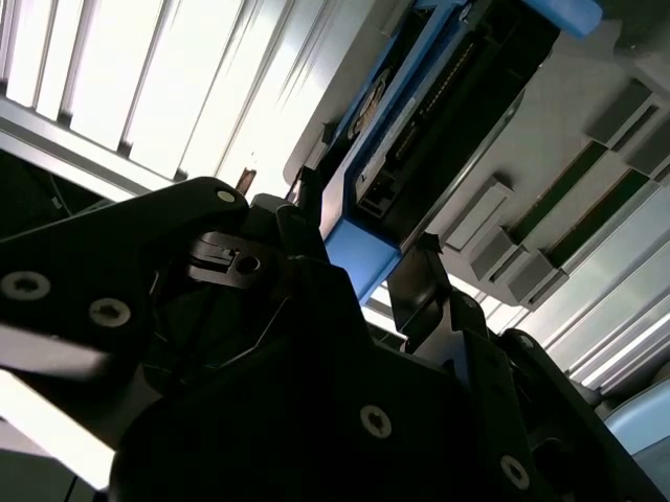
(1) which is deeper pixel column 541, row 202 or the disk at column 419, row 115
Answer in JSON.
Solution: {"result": "pixel column 541, row 202"}
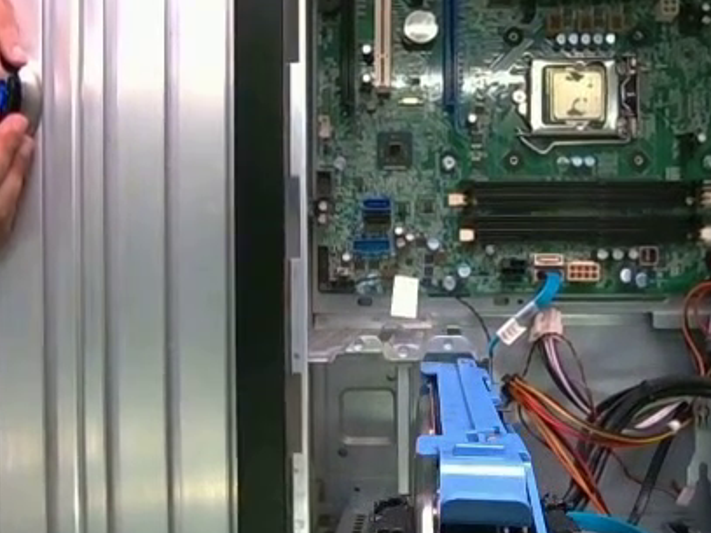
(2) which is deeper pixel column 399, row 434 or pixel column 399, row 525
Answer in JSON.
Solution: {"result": "pixel column 399, row 434"}
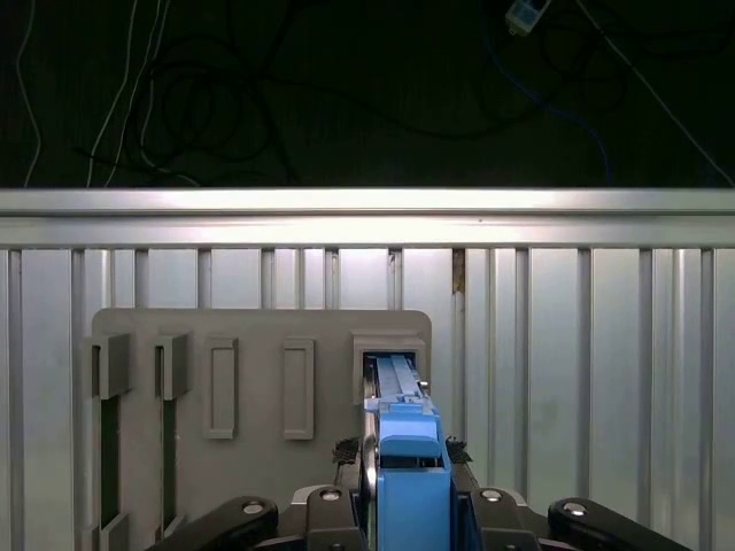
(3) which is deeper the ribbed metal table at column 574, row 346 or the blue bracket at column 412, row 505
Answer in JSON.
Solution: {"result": "ribbed metal table"}
